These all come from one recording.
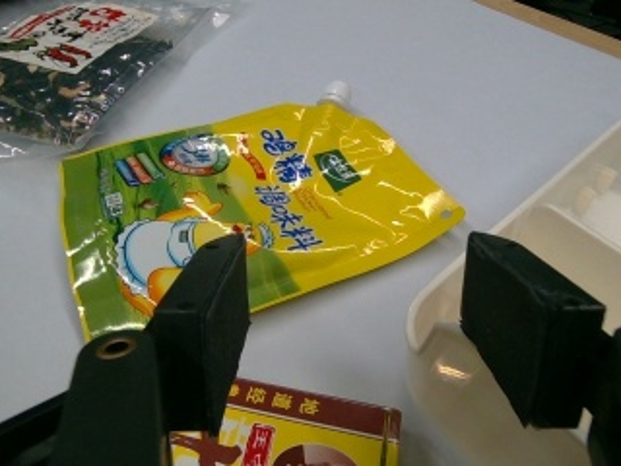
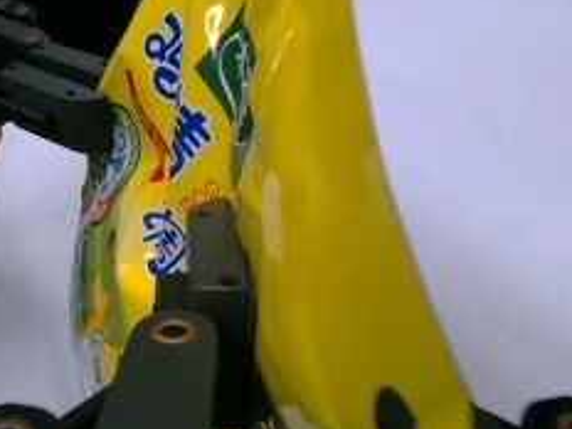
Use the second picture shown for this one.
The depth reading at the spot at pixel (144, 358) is 6.5 centimetres.
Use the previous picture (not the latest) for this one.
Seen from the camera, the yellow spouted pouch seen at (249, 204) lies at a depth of 24.1 centimetres.
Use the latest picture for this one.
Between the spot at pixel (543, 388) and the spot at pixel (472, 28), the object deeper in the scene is the spot at pixel (472, 28).
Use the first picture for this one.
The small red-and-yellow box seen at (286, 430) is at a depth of 16.0 centimetres.
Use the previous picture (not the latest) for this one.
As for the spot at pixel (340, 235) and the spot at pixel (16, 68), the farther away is the spot at pixel (16, 68).
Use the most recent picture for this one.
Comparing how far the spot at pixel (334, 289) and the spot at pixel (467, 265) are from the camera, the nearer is the spot at pixel (334, 289).
